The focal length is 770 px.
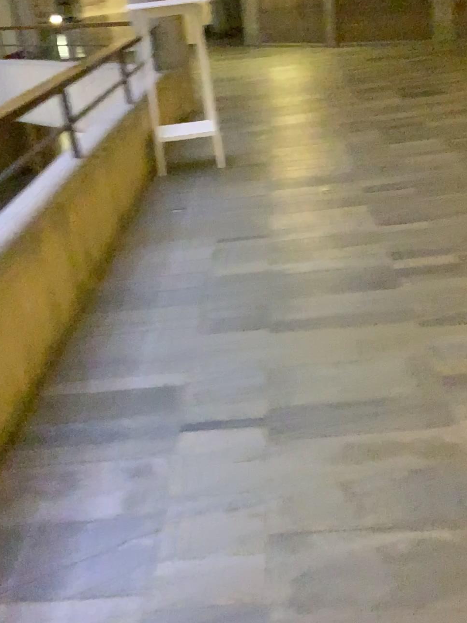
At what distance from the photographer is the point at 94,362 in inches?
123

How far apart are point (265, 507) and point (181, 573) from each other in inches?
12.9

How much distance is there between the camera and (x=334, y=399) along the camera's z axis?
266cm

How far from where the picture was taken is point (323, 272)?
3760 millimetres

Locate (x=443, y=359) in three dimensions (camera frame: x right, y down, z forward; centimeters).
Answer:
(77, 18, 282)

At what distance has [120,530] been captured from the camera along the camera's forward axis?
2.17 metres

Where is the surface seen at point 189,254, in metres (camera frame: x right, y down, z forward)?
(-0.24, -0.31, 4.23)

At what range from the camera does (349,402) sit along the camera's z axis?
8.63ft

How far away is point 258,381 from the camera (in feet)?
9.34

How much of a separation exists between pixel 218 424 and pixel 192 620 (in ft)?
2.86

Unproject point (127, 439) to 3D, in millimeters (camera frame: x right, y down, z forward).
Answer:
(-358, 431, 2596)

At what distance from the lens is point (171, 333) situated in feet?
10.9

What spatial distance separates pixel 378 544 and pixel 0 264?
167cm

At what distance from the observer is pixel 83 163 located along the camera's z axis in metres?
4.12

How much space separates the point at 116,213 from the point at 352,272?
1555 millimetres

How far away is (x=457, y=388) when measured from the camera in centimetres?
263
